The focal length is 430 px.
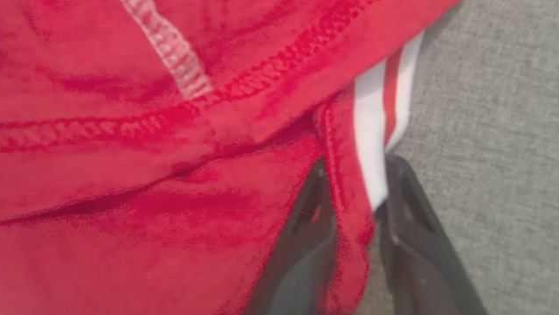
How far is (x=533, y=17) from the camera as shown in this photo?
0.10 metres

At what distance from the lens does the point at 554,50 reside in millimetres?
92

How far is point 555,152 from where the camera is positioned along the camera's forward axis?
8.3 cm

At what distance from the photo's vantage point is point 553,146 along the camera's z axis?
83mm

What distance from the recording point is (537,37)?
0.09m

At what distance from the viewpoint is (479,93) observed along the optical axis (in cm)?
9.1

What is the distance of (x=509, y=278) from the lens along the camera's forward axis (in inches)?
2.98

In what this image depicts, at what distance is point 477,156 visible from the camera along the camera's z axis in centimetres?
8.5
